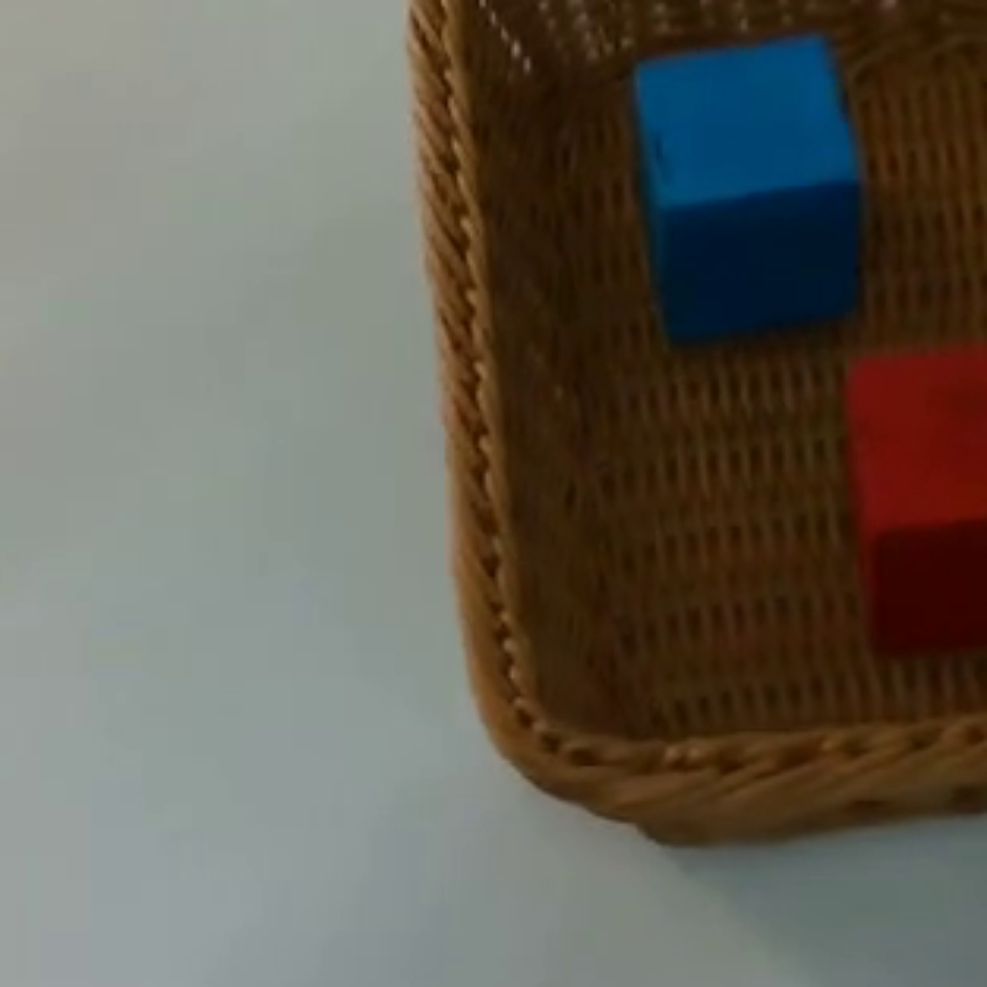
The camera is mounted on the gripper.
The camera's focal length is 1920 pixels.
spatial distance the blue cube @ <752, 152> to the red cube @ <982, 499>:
11.7cm.
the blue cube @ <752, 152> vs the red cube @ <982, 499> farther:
The blue cube.
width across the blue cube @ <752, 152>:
5.1cm.
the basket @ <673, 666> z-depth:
45.5cm.
